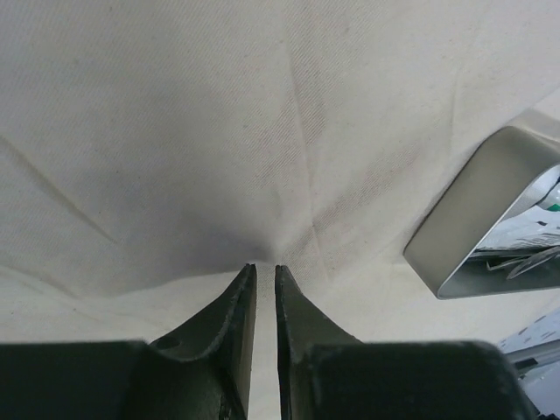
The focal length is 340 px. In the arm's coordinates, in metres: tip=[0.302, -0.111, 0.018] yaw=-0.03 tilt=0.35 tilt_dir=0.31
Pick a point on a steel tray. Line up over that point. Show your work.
Steel tray: pixel (477, 215)
Where the gripper would land: (264, 262)
Error right in the image ≈ 0.094 m
Error up in the image ≈ 0.017 m
Image right, in the arm's axes = (cos(yaw), sin(yaw)) = (cos(-0.03), sin(-0.03)) = (1.000, -0.030)
Image up, in the arm's axes = (-sin(yaw), cos(yaw)) = (0.030, 1.000)
Move = error right * image right + error up * image up = 0.094 * (1.000, -0.030) + 0.017 * (0.030, 1.000) = (0.095, 0.014) m
Goal = tip + move = (0.302, -0.111) + (0.095, 0.014) = (0.397, -0.097) m
Distance to move = sqrt(0.095^2 + 0.014^2) = 0.096 m
Lined up before the move (within 0.02 m)? 0.096 >= 0.02, so no
